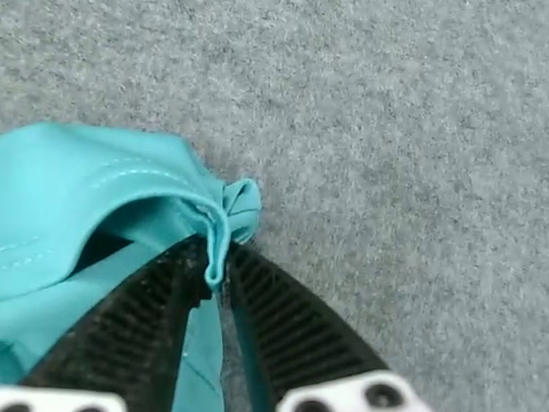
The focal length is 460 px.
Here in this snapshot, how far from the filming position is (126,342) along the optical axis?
92 mm

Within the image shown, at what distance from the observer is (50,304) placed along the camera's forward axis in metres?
0.128

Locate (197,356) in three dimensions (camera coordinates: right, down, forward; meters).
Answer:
(-0.025, 0.049, 0.151)

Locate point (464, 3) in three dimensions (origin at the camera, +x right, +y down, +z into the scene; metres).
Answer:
(0.105, -0.113, 0.259)

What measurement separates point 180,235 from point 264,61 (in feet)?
0.335

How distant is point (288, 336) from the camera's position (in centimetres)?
9.9

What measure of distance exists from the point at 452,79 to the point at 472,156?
0.139ft

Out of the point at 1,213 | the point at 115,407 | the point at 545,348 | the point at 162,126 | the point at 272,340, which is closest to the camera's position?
the point at 115,407

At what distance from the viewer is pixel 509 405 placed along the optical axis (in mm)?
212

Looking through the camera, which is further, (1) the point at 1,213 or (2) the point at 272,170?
(2) the point at 272,170

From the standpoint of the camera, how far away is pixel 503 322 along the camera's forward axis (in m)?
0.222

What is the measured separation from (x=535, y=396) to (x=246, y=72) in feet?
0.641

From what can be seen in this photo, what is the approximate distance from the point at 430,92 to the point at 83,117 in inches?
6.63

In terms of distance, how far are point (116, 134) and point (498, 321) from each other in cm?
18.8

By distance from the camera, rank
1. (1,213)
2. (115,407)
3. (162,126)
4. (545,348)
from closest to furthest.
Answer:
(115,407) → (1,213) → (162,126) → (545,348)

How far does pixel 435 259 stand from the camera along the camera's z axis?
0.713 feet

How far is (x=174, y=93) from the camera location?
0.621 ft

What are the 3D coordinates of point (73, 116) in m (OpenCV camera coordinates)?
(-0.078, -0.035, 0.173)

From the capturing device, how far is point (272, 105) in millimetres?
204

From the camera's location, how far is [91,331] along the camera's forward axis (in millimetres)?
93

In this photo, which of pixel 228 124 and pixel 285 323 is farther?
pixel 228 124

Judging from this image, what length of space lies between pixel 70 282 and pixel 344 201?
0.396ft

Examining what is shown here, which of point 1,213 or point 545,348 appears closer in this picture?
point 1,213
